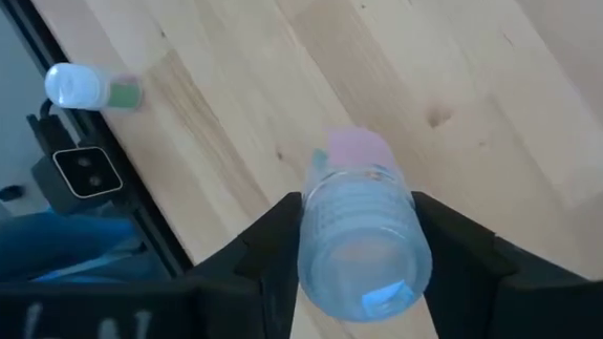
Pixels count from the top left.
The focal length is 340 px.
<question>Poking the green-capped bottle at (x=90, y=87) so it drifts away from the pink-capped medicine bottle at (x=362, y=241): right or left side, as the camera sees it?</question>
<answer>Right</answer>
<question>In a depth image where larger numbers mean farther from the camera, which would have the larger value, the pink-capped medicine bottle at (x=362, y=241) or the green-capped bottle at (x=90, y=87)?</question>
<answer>The green-capped bottle</answer>
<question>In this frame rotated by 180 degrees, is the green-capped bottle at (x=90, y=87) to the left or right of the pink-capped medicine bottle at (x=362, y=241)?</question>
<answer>Right</answer>
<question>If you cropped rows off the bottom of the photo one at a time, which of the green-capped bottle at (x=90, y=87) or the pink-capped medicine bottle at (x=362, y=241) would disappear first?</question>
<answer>The pink-capped medicine bottle</answer>
